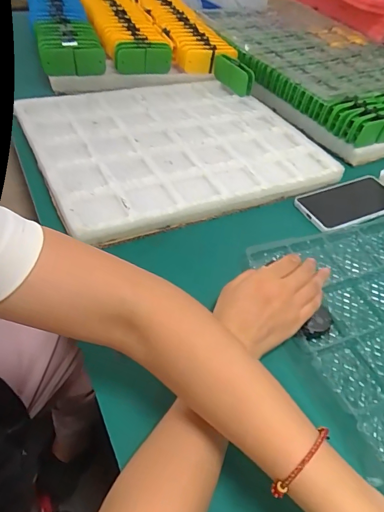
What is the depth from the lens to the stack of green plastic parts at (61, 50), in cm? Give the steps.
Edges: (37, 48), (103, 48)
True span parallel to the image plane ~ 12.8 cm
Span in pixels = 103 - 37 = 66 px
Focal length ~ 390 px
Distance from the camera = focal length * true span / span in pixels = 390 * 12.8 / 66 = 75.6 cm
